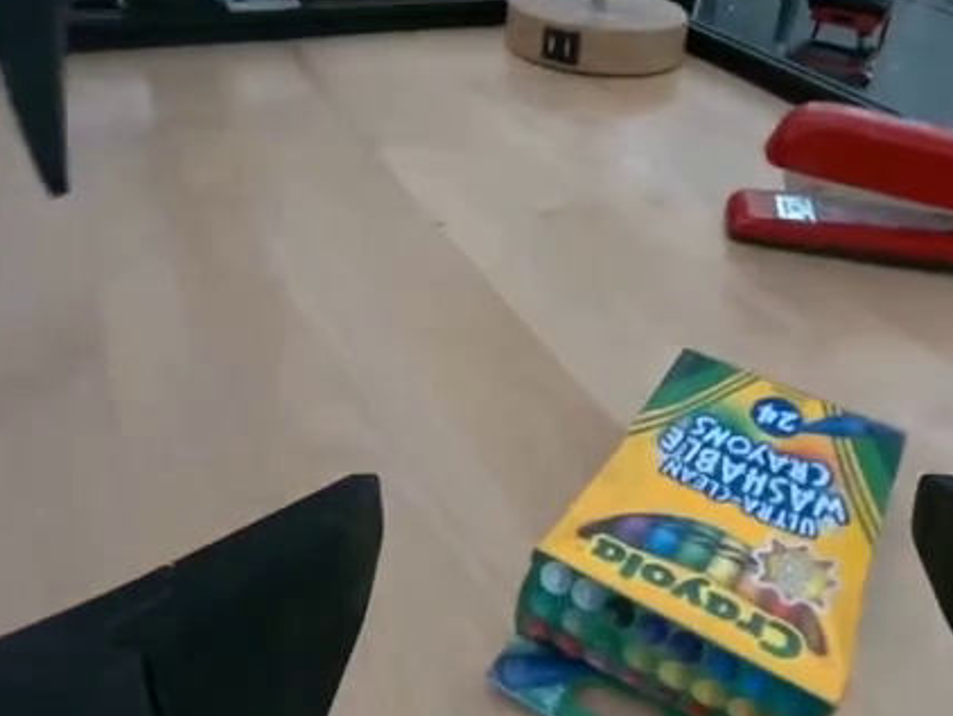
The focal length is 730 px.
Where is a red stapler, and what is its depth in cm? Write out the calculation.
Pixel: (906, 195)
Edge pixels: (923, 264), (943, 130)
Apparent size = sqrt((943 - 923)^2 + (264 - 130)^2) = 135 px
Actual size ≈ 6.0 cm
Depth = focal length * actual size / apparent size = 730 * 6.0 / 135 = 32.4 cm
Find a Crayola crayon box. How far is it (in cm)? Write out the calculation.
Pixel: (692, 590)
Edge pixels: (561, 521), (854, 634)
Apparent size = sqrt((854 - 561)^2 + (634 - 521)^2) = 314 px
Actual size ≈ 7.0 cm
Depth = focal length * actual size / apparent size = 730 * 7.0 / 314 = 16.3 cm
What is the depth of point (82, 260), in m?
0.291
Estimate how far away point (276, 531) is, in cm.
8.3
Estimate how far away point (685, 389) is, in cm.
22.1
